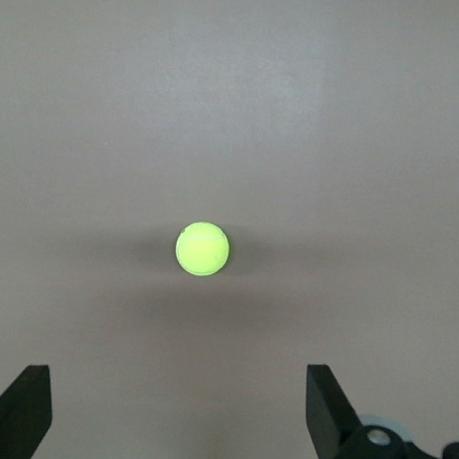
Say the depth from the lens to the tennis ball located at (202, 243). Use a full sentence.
Looking through the camera, the tennis ball located at (202, 243) is about 44.6 centimetres away.
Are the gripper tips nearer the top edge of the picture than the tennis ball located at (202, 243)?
No.
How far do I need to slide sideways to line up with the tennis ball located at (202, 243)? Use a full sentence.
Centering the tool tip on the tennis ball located at (202, 243) calls for a sideways translation of 0.4 centimetres to the right.
